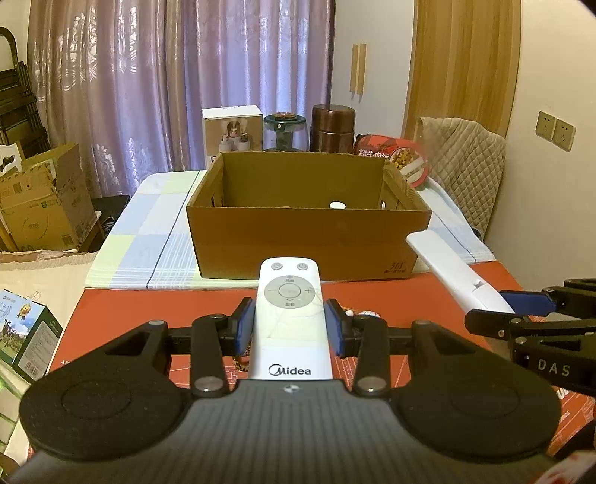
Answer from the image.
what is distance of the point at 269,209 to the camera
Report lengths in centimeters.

33.7 centimeters.

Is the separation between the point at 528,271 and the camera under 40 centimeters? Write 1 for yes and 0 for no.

0

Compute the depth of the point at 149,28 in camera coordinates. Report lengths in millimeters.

1007 millimeters.

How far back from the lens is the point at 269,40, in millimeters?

1164 millimeters.

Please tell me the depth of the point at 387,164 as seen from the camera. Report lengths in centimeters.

50.3 centimeters.

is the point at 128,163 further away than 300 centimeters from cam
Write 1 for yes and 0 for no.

0

